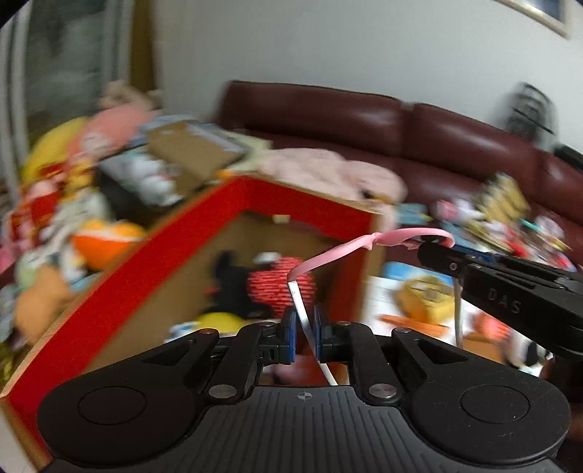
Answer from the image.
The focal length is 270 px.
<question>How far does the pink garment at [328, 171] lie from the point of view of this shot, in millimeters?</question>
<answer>Along the camera's viewing axis, the pink garment at [328, 171] is 1016 millimeters out.</answer>
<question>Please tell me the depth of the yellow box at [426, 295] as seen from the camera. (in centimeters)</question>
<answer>The camera sees the yellow box at [426, 295] at a depth of 50.3 centimeters.</answer>
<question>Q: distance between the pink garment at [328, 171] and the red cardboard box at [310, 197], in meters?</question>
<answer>The pink garment at [328, 171] and the red cardboard box at [310, 197] sit about 0.601 meters from each other.</answer>
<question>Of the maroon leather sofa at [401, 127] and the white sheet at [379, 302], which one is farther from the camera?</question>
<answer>As for the white sheet at [379, 302] and the maroon leather sofa at [401, 127], the farther away is the maroon leather sofa.</answer>
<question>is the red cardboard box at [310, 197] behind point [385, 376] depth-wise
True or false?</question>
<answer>True</answer>
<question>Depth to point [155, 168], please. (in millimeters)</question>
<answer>Along the camera's viewing axis, point [155, 168] is 760 millimeters out.</answer>
